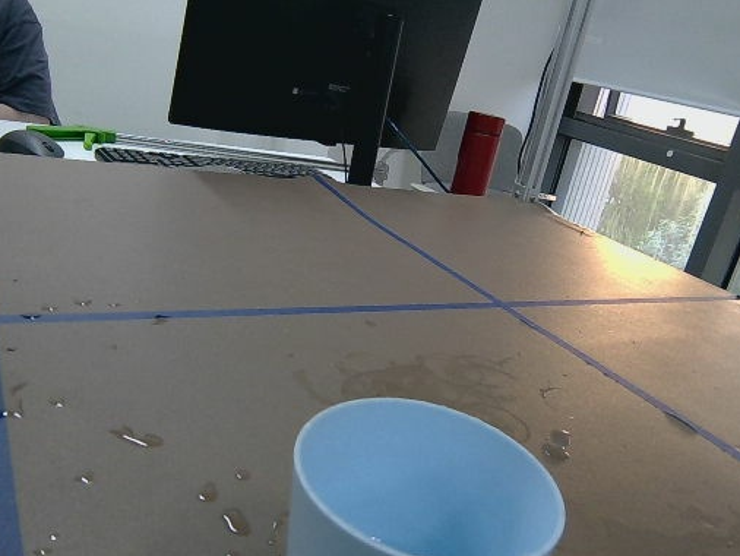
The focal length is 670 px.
nearer of the point at (360,299) and the point at (691,70)	the point at (360,299)
the point at (47,435) to the point at (440,205) dist	69.6 centimeters
farther of the point at (136,188) and the point at (32,240)	the point at (136,188)
depth reading for the point at (234,486)	29.9 centimeters
